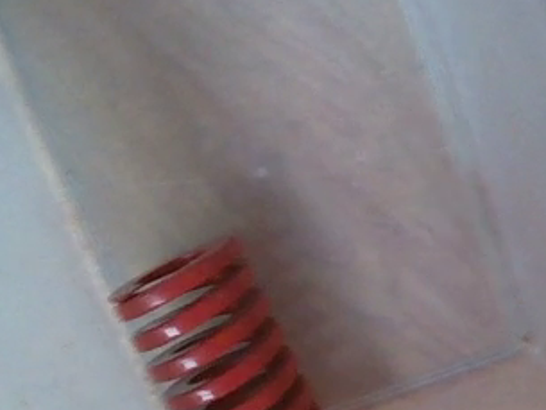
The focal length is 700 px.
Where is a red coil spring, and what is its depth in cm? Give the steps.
Position in the image: (244, 405)
Edges: (168, 406), (287, 348)
Span in pixels = √((287 − 168)² + (406 − 348)²) = 132 px
Actual span ≈ 2.8 cm
Depth = focal length × actual span / span in pixels = 700 × 2.8 / 132 = 14.8 cm
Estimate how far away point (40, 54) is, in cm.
15.6
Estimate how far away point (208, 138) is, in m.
0.16
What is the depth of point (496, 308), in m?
0.17
